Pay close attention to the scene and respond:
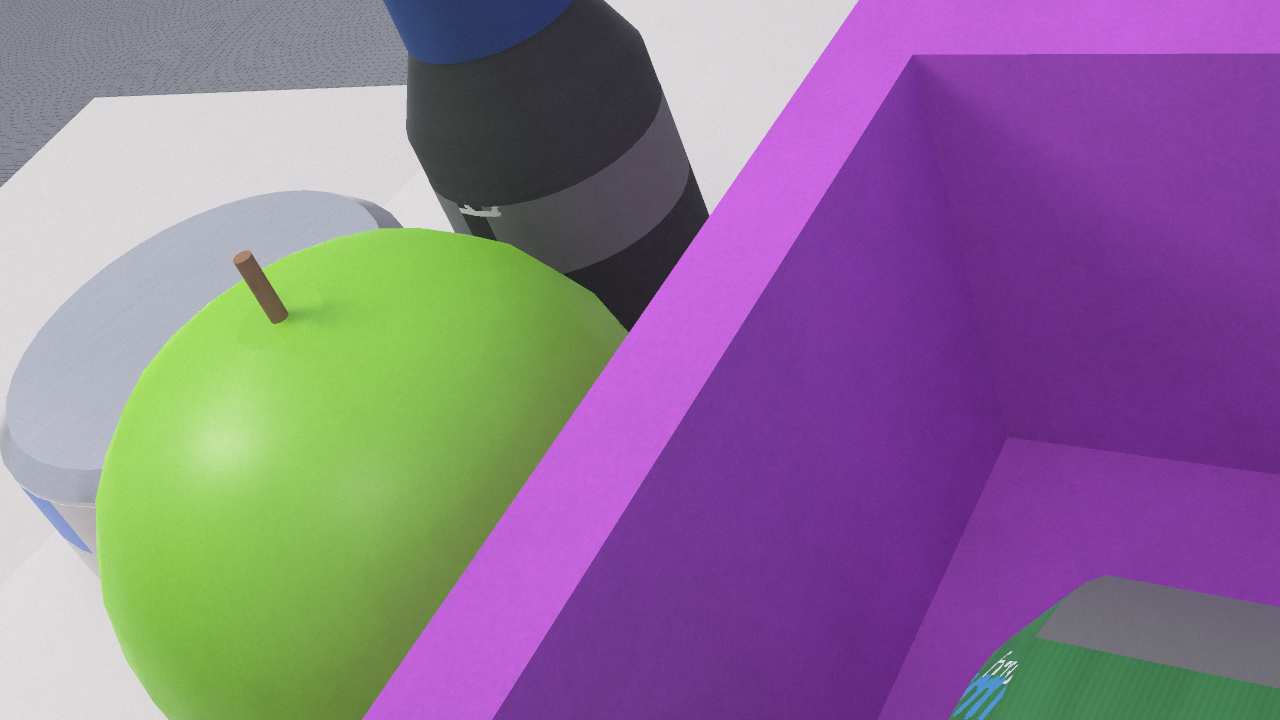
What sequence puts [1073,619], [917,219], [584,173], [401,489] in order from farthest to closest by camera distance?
[584,173] → [917,219] → [401,489] → [1073,619]

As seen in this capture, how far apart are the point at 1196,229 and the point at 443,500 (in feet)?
0.334

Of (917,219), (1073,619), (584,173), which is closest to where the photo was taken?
(1073,619)

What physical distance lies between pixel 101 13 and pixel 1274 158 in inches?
95.53

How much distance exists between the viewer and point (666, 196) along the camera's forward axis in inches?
10.20

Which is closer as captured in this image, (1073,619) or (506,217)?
(1073,619)

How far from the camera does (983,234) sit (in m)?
0.218

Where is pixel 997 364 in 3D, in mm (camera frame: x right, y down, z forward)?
(54, 1, 235)

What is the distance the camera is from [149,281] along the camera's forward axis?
0.306 m

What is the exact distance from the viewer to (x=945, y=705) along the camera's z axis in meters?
0.213

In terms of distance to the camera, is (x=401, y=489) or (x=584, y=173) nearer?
(x=401, y=489)

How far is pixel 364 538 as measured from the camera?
182 millimetres

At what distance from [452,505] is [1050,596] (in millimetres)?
90

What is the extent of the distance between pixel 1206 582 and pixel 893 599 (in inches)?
1.70

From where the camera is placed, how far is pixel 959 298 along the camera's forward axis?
0.732 feet

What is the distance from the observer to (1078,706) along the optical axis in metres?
0.122

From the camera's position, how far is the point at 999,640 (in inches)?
8.58

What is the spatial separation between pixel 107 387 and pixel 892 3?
0.519 feet

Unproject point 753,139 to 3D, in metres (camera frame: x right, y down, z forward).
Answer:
(0.025, -0.048, 0.339)

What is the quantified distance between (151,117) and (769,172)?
31.4 centimetres

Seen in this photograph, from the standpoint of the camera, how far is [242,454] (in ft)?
0.614

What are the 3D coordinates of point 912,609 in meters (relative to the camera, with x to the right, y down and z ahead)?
(0.039, 0.036, 0.221)

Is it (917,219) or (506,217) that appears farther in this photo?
(506,217)
